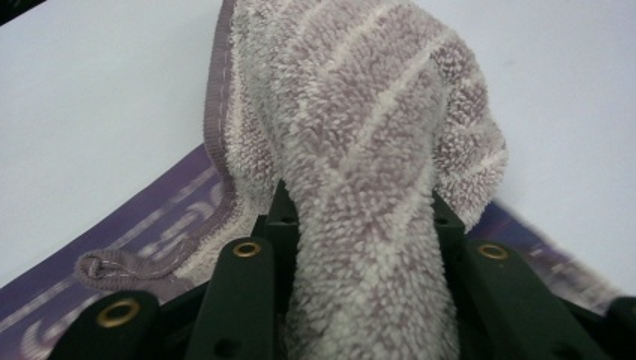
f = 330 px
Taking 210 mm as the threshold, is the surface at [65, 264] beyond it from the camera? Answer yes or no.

No.

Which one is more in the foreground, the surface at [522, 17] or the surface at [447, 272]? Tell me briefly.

The surface at [447, 272].

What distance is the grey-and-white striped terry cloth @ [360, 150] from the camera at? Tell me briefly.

Roughly 70 mm from the viewpoint.

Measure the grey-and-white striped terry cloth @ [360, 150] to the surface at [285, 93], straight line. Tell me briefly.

Somewhere around 25 mm.

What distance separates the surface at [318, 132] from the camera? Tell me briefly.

Estimated at 73 mm.

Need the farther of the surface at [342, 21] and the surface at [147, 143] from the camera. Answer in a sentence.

That would be the surface at [147, 143].

